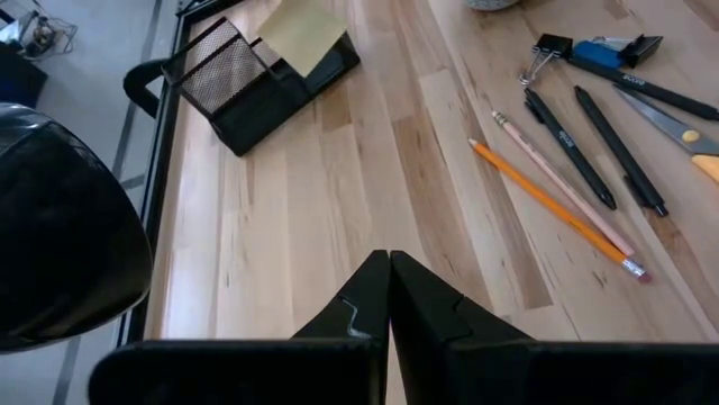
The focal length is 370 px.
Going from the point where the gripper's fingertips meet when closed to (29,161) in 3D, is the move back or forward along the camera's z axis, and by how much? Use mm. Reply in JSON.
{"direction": "forward", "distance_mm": 52}

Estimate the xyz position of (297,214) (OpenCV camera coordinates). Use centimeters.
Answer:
(-7.2, 1.0, 40.3)

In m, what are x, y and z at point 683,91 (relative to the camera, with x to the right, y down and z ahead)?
(0.284, -0.100, 0.318)

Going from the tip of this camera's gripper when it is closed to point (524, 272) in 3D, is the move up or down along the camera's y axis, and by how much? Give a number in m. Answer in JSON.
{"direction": "down", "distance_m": 0.036}

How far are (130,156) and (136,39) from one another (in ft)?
4.504

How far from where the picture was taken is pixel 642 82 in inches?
12.84

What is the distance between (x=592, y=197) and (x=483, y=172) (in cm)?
9.3

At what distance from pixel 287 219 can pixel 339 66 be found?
0.218m

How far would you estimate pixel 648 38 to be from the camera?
33.9 centimetres

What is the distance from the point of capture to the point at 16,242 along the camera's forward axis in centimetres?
15.8

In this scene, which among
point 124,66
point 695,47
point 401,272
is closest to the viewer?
point 401,272

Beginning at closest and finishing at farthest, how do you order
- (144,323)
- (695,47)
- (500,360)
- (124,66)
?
(500,360) < (695,47) < (144,323) < (124,66)

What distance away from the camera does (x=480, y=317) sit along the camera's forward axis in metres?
0.066

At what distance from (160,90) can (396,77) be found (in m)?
0.417

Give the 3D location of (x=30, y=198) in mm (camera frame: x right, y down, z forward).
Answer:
(-149, -3, 161)

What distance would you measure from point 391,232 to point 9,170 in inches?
10.70

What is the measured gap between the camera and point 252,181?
450 mm

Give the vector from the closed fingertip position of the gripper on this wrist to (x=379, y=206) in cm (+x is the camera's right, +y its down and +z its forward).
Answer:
(0.7, -1.8, 26.2)

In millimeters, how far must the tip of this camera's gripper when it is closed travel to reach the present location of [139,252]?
155

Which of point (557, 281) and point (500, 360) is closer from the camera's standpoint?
point (500, 360)

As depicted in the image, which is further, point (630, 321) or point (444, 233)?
point (444, 233)

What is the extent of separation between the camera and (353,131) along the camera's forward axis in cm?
42.9

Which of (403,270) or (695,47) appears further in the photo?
(695,47)

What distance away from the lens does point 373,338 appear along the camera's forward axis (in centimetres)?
5.9

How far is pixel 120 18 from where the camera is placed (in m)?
3.248

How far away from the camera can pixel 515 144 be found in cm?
35.1

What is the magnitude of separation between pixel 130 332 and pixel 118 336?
0.013 meters
